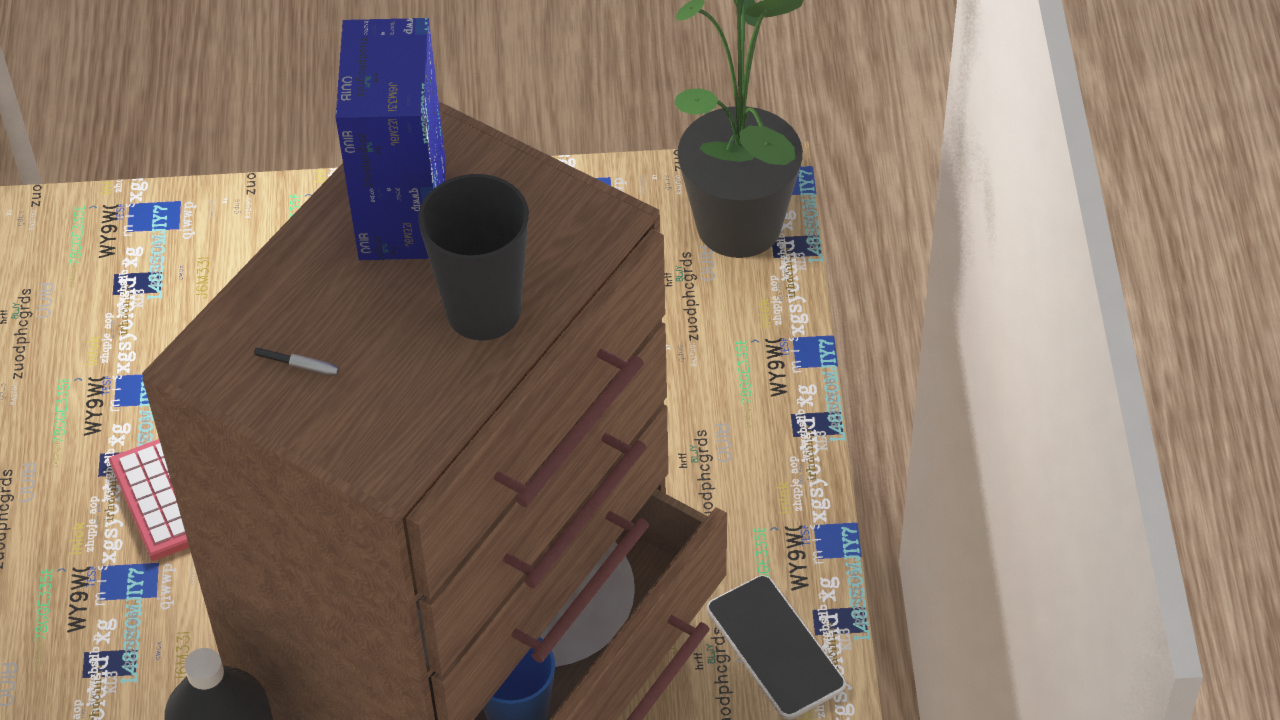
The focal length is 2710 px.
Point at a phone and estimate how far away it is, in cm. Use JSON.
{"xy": [776, 647], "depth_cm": 256.7}
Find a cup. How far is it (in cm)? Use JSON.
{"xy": [473, 230], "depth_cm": 205.9}
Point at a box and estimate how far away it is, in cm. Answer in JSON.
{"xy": [389, 132], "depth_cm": 200.1}
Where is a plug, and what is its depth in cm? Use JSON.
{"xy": [300, 362], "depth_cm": 204.9}
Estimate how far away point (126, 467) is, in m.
2.697
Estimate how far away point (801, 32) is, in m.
4.276
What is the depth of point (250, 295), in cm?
210.1
